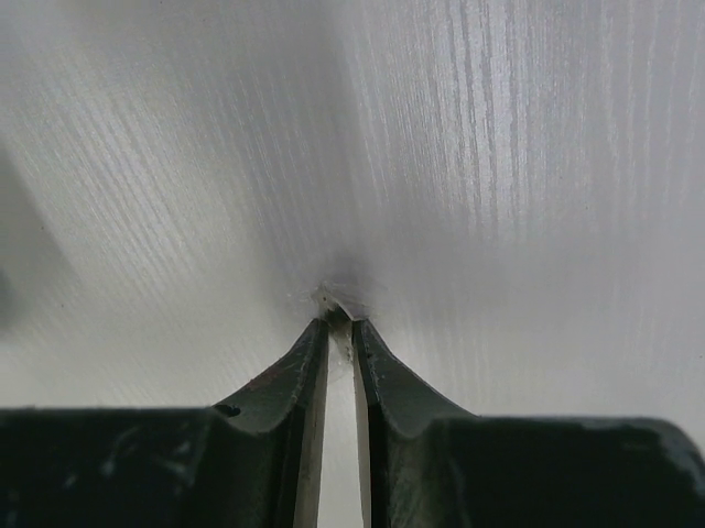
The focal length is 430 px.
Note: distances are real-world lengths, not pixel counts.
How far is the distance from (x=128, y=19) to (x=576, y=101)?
113 millimetres

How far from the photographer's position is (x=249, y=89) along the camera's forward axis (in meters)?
0.110

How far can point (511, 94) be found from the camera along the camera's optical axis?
110 mm

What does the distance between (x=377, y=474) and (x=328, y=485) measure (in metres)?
0.154

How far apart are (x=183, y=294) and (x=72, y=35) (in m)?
0.077

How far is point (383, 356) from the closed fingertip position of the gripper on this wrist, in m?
0.046

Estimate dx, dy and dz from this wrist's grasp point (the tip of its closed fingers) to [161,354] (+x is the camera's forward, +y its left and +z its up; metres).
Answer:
(0.008, 0.066, -0.012)

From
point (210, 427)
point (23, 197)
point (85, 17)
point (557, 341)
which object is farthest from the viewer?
point (557, 341)

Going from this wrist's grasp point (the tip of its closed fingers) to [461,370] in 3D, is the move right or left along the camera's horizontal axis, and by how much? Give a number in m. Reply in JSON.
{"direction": "right", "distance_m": 0.044}

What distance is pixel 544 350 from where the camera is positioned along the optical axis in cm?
15.6

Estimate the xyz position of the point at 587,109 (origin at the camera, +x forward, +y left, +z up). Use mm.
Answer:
(112, -62, 42)

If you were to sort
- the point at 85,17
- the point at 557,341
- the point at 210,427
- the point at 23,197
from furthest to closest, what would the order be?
the point at 557,341, the point at 23,197, the point at 85,17, the point at 210,427

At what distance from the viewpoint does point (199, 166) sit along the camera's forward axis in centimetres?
12.0

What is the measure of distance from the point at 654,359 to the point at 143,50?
0.634ft

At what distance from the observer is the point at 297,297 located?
0.471 ft

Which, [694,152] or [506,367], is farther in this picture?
[506,367]

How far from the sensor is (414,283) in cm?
14.1

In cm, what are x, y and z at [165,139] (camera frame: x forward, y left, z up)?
(11.6, 5.1, 3.5)

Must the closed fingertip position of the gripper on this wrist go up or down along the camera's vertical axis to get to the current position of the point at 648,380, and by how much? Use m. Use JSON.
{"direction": "down", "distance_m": 0.023}

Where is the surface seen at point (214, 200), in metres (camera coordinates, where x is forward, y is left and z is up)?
(0.126, 0.040, 0.020)

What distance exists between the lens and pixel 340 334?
149mm

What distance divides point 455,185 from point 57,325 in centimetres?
14.2

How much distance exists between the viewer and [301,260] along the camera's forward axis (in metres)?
0.136

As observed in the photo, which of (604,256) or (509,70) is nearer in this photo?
(509,70)

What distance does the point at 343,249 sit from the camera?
0.134 m

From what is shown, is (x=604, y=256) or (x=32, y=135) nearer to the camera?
(x=32, y=135)

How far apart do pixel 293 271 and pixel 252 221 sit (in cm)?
2.1
